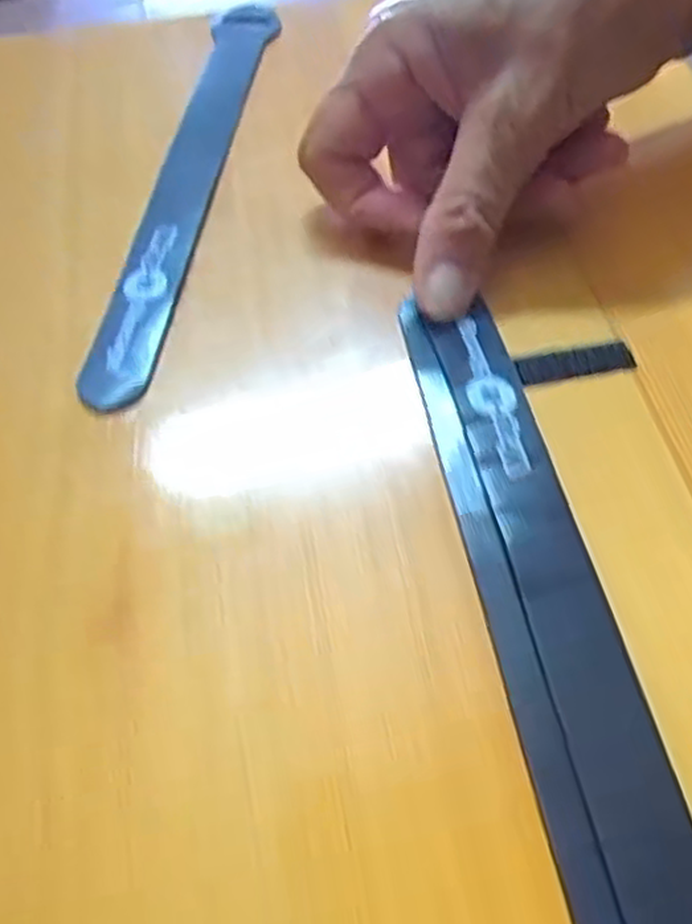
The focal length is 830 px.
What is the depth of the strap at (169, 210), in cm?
27.7
